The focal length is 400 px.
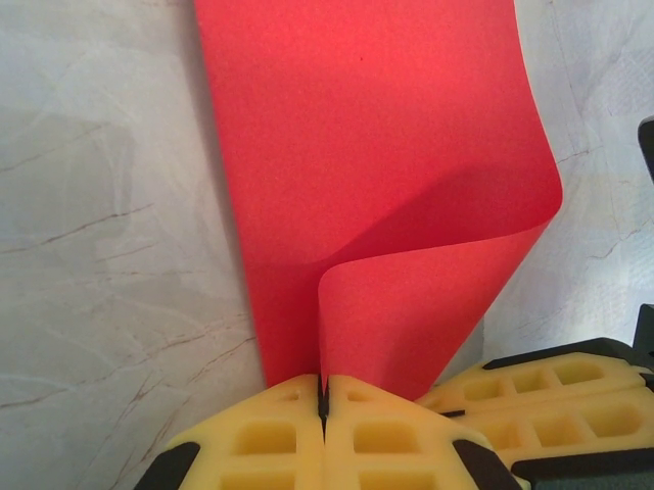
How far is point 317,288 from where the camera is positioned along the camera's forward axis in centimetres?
8.9

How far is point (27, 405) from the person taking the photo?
63mm

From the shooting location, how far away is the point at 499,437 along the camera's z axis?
0.09m

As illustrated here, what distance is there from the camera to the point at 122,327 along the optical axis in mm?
69

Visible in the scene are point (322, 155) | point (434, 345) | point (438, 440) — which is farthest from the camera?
point (434, 345)

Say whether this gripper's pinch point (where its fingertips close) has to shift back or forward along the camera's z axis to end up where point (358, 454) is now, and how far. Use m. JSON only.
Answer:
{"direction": "back", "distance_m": 0.034}

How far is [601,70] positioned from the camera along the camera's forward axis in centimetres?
15.3

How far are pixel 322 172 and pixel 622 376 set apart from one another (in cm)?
8.6

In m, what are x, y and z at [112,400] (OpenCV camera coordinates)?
(-0.037, 0.027, 0.070)

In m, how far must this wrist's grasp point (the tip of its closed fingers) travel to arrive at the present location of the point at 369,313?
0.02

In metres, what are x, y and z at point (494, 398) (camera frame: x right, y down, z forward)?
(0.045, 0.039, 0.103)

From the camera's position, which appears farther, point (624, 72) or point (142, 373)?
point (624, 72)

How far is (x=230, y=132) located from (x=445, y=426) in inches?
2.52

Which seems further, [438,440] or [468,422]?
[468,422]

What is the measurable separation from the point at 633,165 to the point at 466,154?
125mm

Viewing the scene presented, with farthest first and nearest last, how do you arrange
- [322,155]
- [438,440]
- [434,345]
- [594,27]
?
[594,27], [434,345], [322,155], [438,440]

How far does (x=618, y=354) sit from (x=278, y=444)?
9.2 centimetres

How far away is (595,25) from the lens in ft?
0.48

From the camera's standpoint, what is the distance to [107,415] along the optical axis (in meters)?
0.07

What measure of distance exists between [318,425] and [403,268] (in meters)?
0.05

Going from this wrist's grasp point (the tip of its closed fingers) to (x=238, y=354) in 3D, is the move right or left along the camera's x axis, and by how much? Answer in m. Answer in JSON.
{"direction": "left", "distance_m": 0.018}

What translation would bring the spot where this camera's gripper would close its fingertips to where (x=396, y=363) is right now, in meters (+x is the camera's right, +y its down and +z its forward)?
(0.019, -0.004, 0.012)

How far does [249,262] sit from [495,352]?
0.325 feet

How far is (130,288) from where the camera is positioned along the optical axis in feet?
0.23

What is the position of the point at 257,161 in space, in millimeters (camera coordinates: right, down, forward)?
(-12, -16, 78)

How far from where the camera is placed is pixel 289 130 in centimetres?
8.1

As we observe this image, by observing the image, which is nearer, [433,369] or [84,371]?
[84,371]
